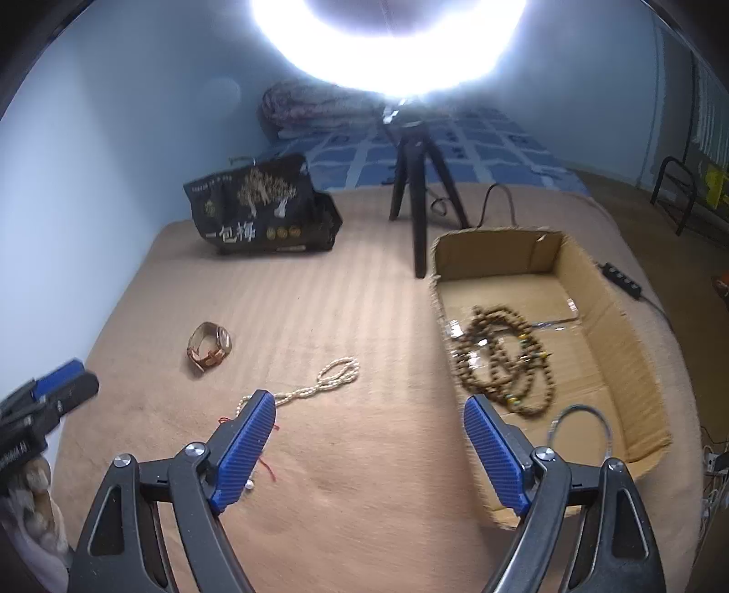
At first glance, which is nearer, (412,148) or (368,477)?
(368,477)

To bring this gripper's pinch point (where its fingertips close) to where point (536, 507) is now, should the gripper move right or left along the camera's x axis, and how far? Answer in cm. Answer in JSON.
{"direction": "right", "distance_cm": 4.1}

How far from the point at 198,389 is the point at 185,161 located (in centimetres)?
66.7

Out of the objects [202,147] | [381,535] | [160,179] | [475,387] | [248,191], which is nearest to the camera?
[381,535]

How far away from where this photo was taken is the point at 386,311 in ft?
0.984

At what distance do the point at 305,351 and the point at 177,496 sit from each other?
0.774 ft

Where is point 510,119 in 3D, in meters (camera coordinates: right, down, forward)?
(0.599, -0.827, 0.844)

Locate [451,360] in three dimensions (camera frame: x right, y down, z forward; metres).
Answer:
(0.056, 0.029, 0.181)

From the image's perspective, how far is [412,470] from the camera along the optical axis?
0.195 metres

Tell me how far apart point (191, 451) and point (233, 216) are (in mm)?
384

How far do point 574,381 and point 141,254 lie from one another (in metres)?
0.803

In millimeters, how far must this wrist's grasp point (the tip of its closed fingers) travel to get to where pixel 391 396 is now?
116

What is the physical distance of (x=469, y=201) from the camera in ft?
1.362

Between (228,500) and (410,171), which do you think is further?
(410,171)

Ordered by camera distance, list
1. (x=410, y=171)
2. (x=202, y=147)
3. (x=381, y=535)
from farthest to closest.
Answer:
(x=202, y=147) → (x=410, y=171) → (x=381, y=535)

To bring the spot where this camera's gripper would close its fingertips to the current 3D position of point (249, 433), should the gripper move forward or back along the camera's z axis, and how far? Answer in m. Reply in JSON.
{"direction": "back", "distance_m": 0.044}

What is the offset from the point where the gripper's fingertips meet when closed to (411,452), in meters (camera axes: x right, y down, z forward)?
(0.034, 0.072, 0.075)

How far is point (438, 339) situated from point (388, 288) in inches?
3.54

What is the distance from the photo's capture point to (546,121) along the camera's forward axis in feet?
3.325

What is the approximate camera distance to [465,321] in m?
0.266

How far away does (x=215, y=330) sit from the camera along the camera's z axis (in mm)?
309

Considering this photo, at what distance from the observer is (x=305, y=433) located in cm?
22.8

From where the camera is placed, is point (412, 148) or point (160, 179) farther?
point (160, 179)

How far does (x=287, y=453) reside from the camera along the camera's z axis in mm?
217

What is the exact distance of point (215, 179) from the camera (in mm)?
326

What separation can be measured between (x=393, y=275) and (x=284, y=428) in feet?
0.691

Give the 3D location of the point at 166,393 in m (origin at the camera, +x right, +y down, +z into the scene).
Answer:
(-0.247, 0.095, 0.272)
